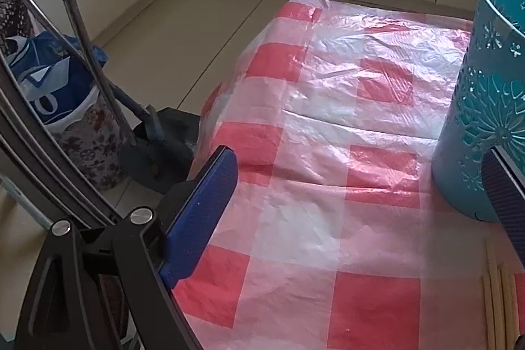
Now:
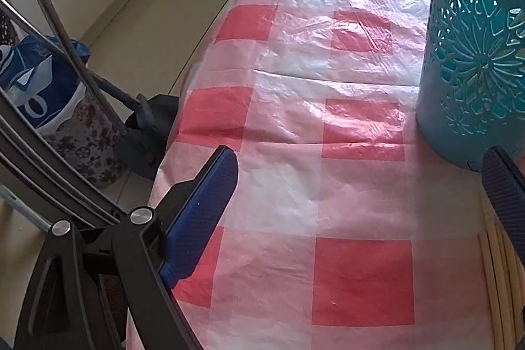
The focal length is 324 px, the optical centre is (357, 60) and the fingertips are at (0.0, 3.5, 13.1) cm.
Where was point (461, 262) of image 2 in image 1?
[464, 300]
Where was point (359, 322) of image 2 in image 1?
[368, 348]
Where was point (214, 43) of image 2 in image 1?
[244, 78]
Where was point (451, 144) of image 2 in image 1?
[463, 196]
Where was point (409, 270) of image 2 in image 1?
[417, 305]
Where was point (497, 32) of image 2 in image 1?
[520, 111]
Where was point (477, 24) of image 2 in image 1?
[503, 103]
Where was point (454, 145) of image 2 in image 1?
[466, 197]
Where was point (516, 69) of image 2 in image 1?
out of view
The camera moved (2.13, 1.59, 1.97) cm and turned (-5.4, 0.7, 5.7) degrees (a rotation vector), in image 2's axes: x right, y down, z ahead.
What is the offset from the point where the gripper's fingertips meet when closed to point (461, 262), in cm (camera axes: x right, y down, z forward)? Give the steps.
Match in image 1: (464, 300)
Lens distortion: too large to triangulate
Depth ≈ 16.1 cm
Right of the camera ≈ 6.3 cm
Down from the camera ≈ 12.2 cm
Offset = (right, down, depth) − fingertips = (6.3, 12.2, 16.1) − (0.0, 3.5, 13.1) = (6.3, 8.7, 3.0) cm
Between the fingers? no
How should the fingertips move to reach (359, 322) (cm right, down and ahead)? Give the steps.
Match in image 1: (368, 348)
Lens distortion: too large to triangulate
Depth ≈ 13.3 cm
Right of the camera ≈ 0.1 cm
Down from the camera ≈ 14.3 cm
Offset = (right, down, depth) − fingertips = (0.1, 14.3, 13.3) − (0.0, 3.5, 13.1) = (0.1, 10.8, 0.2) cm
Between the fingers? no
